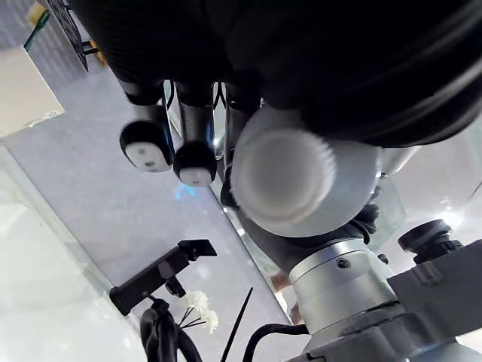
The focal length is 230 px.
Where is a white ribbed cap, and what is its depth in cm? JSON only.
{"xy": [285, 172], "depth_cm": 8.4}
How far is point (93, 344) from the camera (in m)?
0.310
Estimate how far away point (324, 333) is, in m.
0.196
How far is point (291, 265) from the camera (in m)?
0.232
